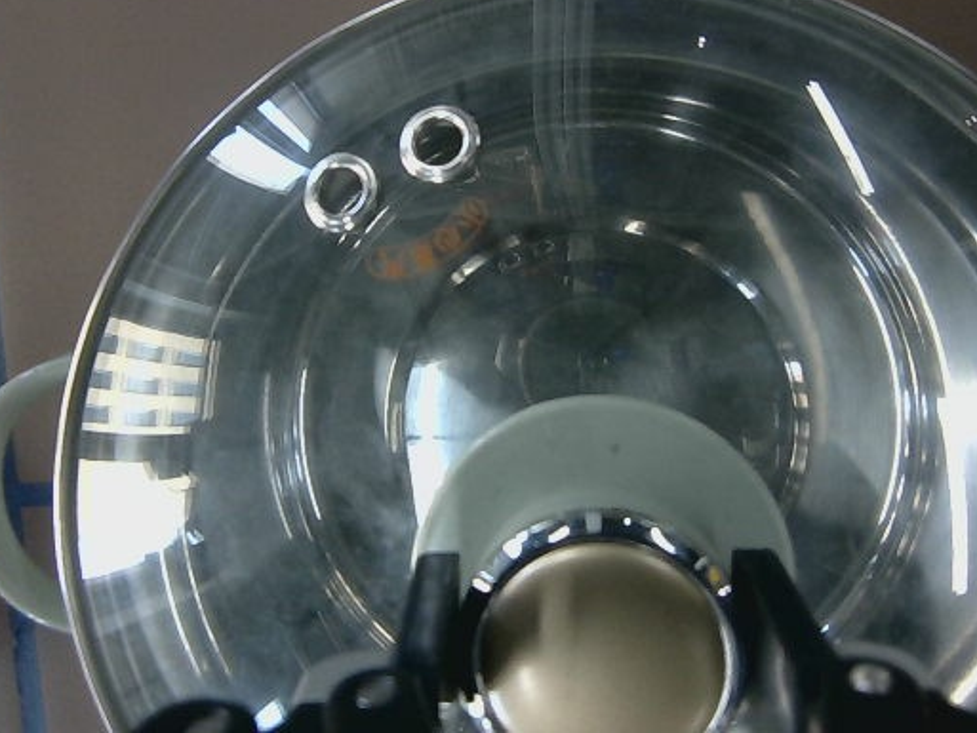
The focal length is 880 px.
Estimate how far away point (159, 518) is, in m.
0.209
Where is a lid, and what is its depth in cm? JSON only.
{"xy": [461, 237], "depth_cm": 23.7}
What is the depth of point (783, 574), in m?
0.133
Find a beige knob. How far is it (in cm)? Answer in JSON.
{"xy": [602, 638], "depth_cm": 13.1}
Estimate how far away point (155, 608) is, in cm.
20.3
